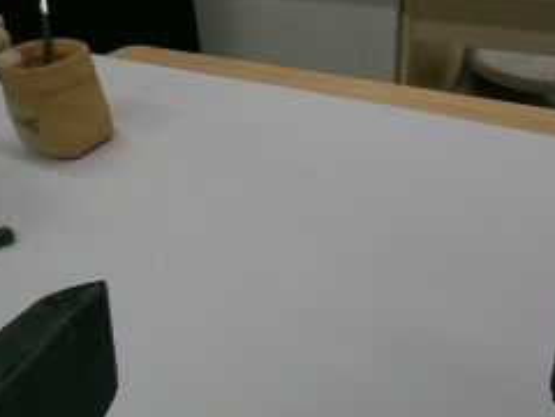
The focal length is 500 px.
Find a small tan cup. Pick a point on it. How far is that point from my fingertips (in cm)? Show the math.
Where the fingertips would meet: at (327, 299), depth ≈ 11.2 cm
Small tan cup: at (52, 91), depth ≈ 38.6 cm
Forward = object depth - fingertip depth = 38.6 - 11.2 = 27.4 cm
Right of the fingertips ≈ -19.1 cm
Down from the fingertips ≈ -14.5 cm
Distance = √(forward² + right² + down²) = √(27.4² + (-19.1)² + (-14.5)²) = 36.4 cm
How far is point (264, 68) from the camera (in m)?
0.604
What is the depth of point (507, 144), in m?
0.385
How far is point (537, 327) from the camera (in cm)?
24.9
